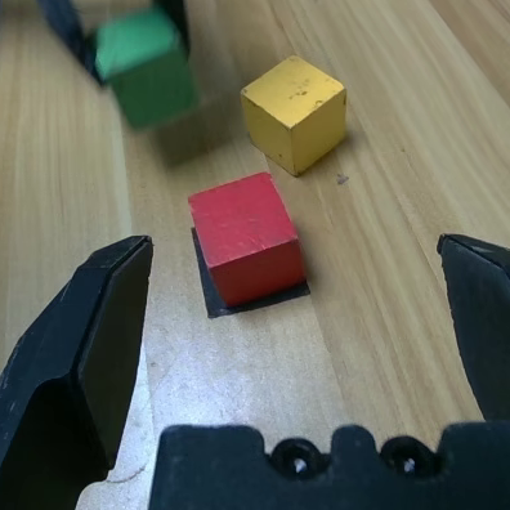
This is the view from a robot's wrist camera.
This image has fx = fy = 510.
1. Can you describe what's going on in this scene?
A dark gripper with open jaws is over a light wooden surface, with a red block sitting on a dark square between them. A yellow block rests just behind it. At the upper left, a blurry green block appears to be held by another dark gripper.
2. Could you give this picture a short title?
Colored Blocks and Robot Grippers
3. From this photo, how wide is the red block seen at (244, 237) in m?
0.040 meters
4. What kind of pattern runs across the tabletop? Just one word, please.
Woodgrain
